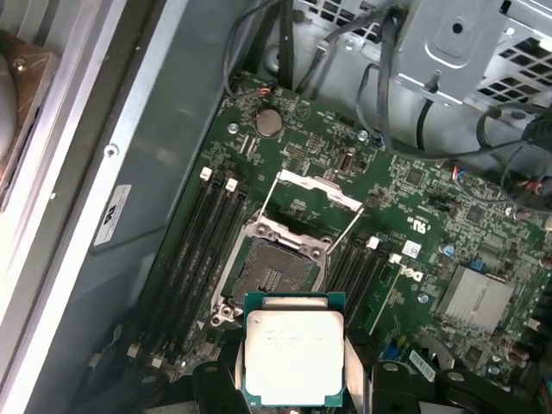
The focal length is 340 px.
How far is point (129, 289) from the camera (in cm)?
26.0
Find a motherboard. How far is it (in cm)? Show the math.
Position in the image: (297, 203)
Opposite edges: (176, 209), (527, 359)
Span in the image = √((527 − 176)² + (359 − 209)²) = 382 px
Physical span ≈ 31.2 cm
Distance = focal length × physical span ÷ span in the image = 340 × 31.2 ÷ 382 = 27.8 cm
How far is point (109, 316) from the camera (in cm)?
23.5
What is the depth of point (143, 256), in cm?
24.2
